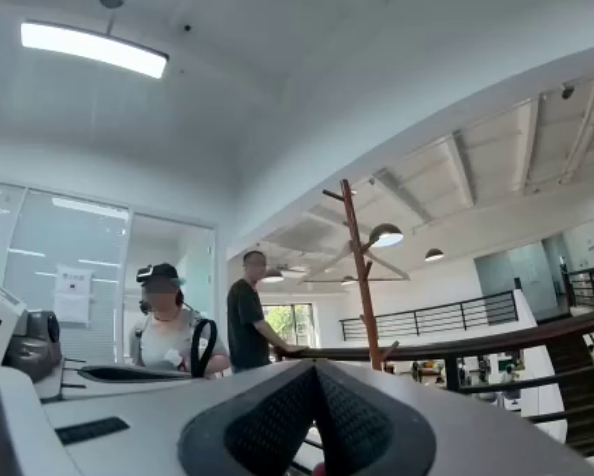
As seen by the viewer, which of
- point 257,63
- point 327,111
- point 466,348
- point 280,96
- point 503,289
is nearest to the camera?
point 466,348

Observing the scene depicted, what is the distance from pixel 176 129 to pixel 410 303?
21.193ft

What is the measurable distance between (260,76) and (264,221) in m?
1.665

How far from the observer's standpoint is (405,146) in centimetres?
120.6

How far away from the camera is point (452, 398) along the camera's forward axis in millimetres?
52

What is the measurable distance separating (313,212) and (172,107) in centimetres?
293.1

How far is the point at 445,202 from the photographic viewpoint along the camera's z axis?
442.1 cm

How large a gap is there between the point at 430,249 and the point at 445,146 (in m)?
3.113

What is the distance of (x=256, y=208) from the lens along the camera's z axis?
223.5 cm

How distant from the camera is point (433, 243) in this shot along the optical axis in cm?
510.4

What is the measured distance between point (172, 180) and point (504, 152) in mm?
5322

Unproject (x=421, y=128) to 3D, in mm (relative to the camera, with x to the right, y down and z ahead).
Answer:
(715, -659, 1066)

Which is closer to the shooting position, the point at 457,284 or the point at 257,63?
the point at 257,63

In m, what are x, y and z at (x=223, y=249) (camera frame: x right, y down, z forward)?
(-0.864, 0.125, 2.469)

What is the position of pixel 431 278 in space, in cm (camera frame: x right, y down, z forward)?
(370.6, 108.2, 512.4)

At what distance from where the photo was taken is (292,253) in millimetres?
5533

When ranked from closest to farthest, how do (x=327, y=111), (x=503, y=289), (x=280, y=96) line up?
(x=327, y=111)
(x=280, y=96)
(x=503, y=289)

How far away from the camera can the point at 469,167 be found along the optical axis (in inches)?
131.48

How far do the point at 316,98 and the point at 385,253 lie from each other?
4.939m

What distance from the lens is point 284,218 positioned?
2.001 m

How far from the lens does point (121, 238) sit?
1.778 metres

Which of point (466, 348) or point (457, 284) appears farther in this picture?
point (457, 284)

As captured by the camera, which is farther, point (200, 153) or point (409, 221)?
point (409, 221)
